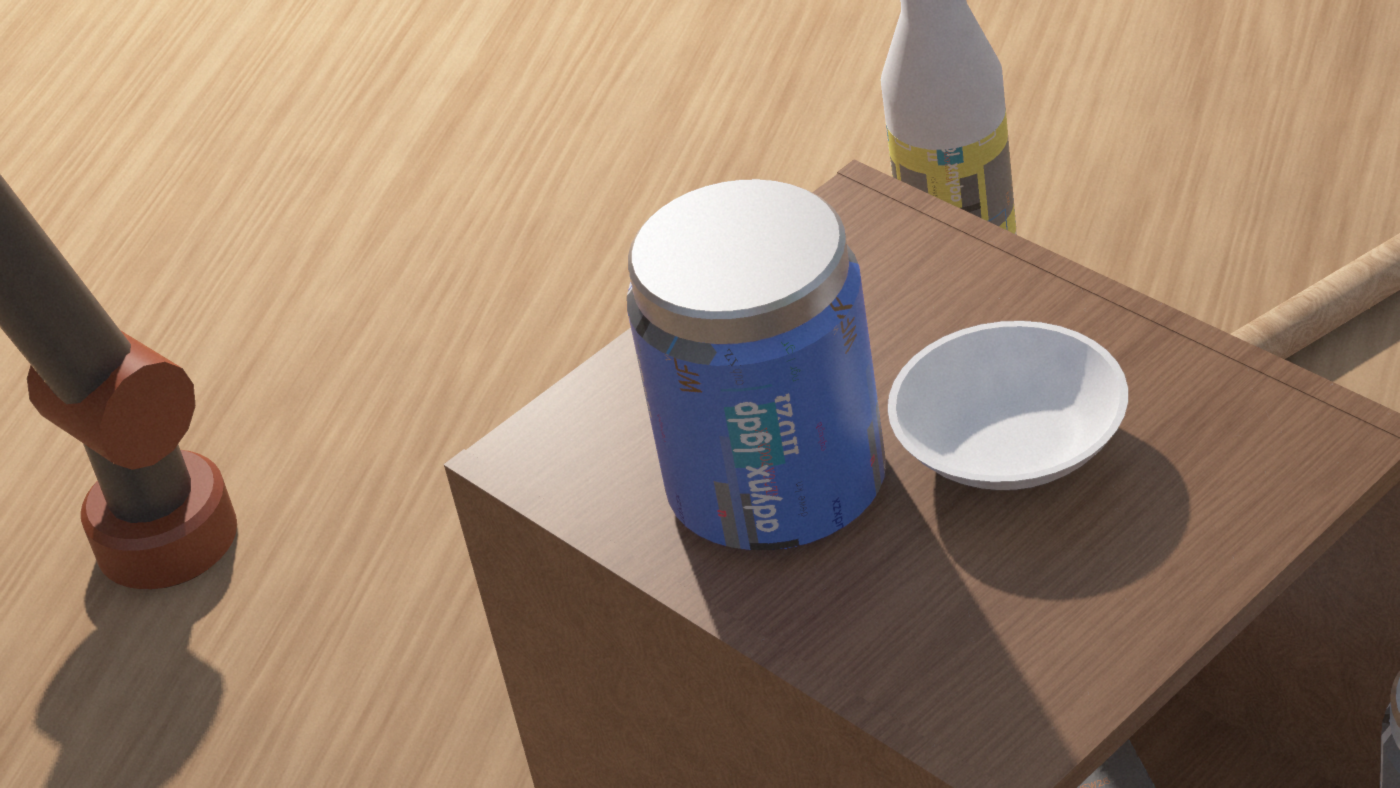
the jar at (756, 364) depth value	93.7 cm
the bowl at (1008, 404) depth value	103.8 cm
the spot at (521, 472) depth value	105.5 cm
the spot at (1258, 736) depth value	117.6 cm
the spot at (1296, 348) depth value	136.0 cm
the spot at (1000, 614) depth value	96.3 cm
